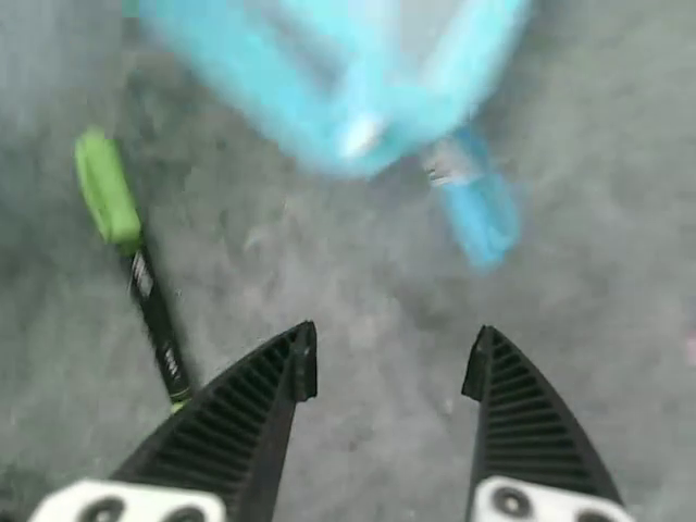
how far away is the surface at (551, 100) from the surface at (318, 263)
Looks like 12.4 cm.
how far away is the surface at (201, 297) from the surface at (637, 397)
Looks like 21.1 cm.
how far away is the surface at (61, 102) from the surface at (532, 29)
Looks like 19.3 cm.
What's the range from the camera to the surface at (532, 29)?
Its depth is about 20.9 cm.
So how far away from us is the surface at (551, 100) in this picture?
21.4 cm.
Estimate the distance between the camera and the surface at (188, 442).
Roughly 8.7 cm.
